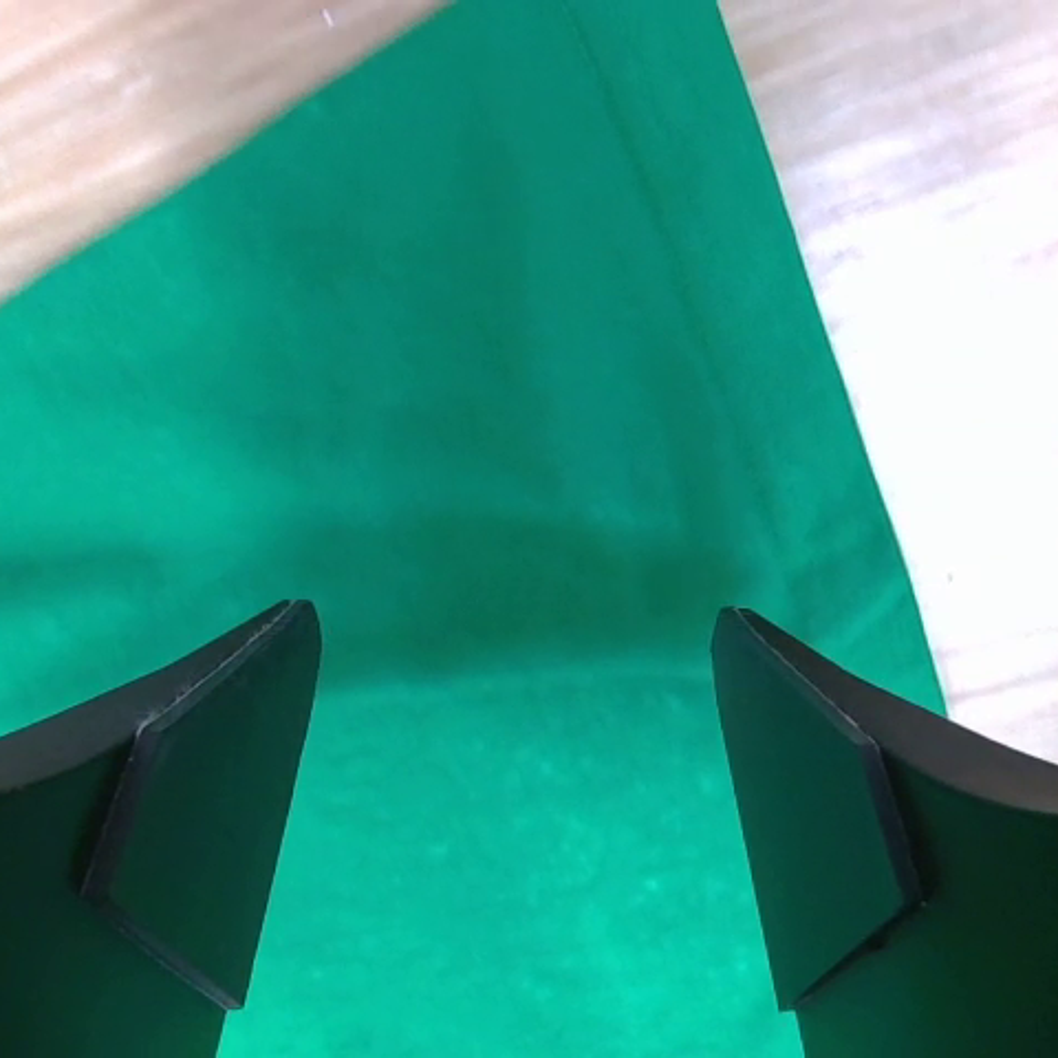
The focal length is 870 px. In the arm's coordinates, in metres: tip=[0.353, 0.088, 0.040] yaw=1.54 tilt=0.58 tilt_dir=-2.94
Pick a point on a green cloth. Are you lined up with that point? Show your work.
Green cloth: at (466, 369)
Spot straight below the gripper: (531, 577)
Offset right in the image ≈ -0.012 m
Offset up in the image ≈ 0.042 m
Image right, in the arm's axes = (cos(yaw), sin(yaw)) = (cos(1.54), sin(1.54)) = (0.031, 1.000)
Image up, in the arm's axes = (-sin(yaw), cos(yaw)) = (-1.000, 0.031)
Move = offset right × image right + offset up × image up = -0.012 × (0.031, 1.000) + 0.042 × (-1.000, 0.031) = (-0.042, -0.011) m
Target = tip + move = (0.353, 0.088) + (-0.042, -0.011) = (0.311, 0.077) m
Length of the move = √((-0.042)² + (-0.011)²) = 0.043 m
Lined up (within 0.02 m)? 0.043 ≥ 0.02, so no
